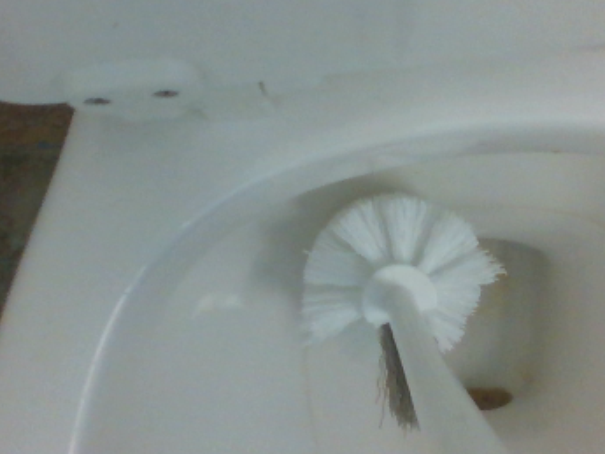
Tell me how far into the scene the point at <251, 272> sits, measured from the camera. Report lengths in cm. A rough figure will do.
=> 42 cm
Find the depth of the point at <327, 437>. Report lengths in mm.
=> 485 mm
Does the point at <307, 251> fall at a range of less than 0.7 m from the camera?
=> yes
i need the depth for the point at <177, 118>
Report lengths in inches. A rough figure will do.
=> 13 in
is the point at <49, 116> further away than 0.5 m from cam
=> yes
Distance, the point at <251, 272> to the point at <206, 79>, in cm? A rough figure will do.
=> 15 cm
